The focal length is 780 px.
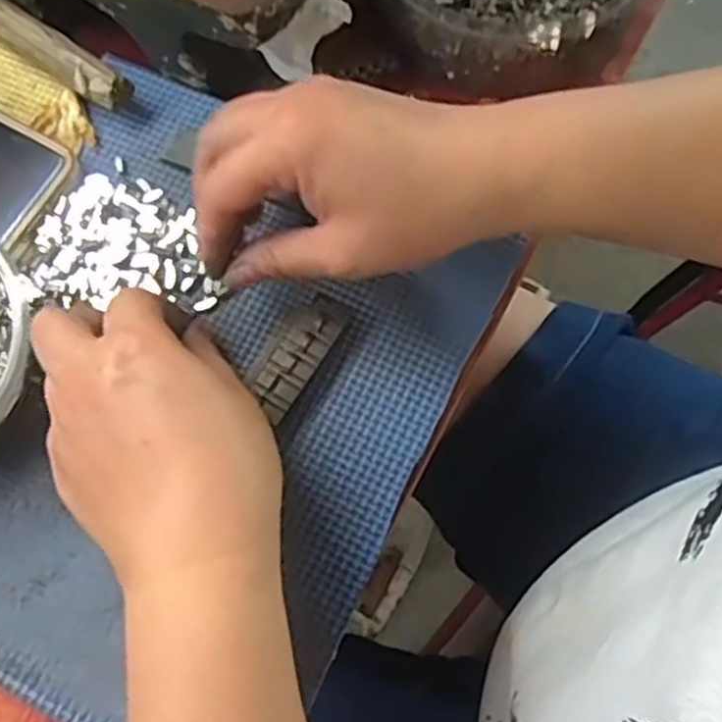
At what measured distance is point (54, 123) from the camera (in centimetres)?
39.1

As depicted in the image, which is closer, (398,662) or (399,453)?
(399,453)

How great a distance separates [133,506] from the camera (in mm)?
250

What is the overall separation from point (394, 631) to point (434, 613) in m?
0.059

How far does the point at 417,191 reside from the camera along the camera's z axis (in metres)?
0.277

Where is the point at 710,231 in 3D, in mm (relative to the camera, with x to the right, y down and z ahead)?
(139, -51, 318)

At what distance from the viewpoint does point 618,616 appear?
28.8cm

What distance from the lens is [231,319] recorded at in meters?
0.353

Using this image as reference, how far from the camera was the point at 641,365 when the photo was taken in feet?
1.601

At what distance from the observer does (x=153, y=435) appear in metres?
0.254

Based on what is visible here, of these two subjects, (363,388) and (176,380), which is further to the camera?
(363,388)

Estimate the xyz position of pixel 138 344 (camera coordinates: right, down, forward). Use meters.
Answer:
(-0.076, -0.005, 0.267)

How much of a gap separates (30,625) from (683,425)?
35.4 centimetres

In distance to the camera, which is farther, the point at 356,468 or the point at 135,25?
the point at 135,25

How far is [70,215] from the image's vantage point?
1.209ft

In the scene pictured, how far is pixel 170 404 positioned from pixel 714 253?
0.228m

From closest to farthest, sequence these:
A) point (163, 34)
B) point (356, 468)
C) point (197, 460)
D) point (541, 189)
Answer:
point (197, 460), point (541, 189), point (356, 468), point (163, 34)

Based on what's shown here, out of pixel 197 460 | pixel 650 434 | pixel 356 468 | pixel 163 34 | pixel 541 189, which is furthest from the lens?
pixel 650 434

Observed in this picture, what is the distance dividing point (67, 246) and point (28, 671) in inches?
7.27

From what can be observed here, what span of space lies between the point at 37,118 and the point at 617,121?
10.72 inches

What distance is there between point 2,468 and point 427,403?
0.184m

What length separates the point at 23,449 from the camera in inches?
13.04

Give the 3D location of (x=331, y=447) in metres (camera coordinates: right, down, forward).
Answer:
(-0.013, 0.038, 0.332)
